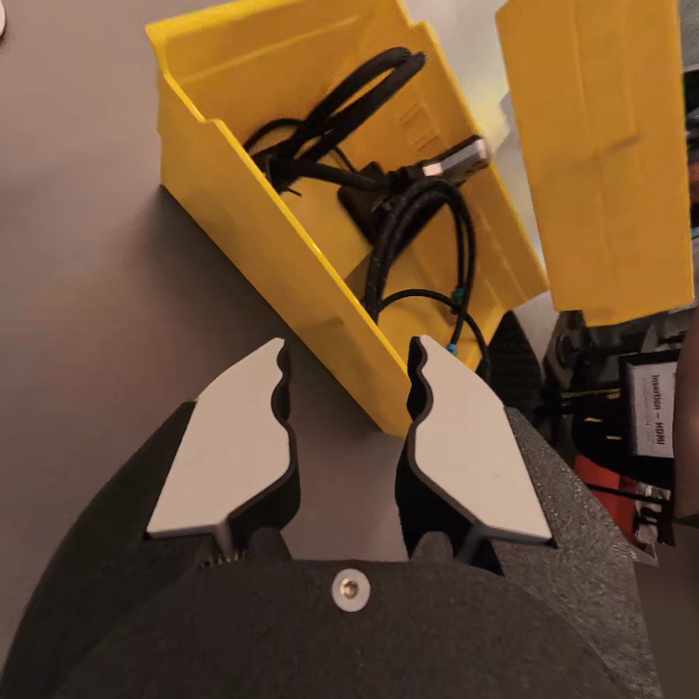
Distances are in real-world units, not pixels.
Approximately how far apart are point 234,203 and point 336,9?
0.150 meters

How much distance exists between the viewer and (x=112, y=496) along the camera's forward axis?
0.215ft

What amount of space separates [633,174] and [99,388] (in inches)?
15.93

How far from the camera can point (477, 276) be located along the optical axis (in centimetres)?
35.4

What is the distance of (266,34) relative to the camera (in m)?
0.180

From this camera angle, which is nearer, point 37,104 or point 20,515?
point 20,515

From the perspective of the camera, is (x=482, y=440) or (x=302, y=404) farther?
(x=302, y=404)

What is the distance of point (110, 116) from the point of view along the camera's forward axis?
210 mm

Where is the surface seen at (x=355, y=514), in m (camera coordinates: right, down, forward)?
(0.006, 0.148, 0.280)

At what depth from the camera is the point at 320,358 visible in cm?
26.9

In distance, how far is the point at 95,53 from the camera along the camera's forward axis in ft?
0.687

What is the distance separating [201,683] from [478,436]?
69mm

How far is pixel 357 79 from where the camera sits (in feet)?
0.640

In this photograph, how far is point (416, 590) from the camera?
0.156 ft

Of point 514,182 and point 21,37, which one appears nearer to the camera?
point 21,37

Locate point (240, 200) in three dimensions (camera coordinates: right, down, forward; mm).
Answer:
(-56, -75, 170)

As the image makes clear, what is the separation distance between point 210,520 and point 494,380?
39.8 centimetres

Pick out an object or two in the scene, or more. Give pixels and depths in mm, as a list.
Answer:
- dark table [73,226]: 191 mm
- yellow bin [260,235]: 182 mm
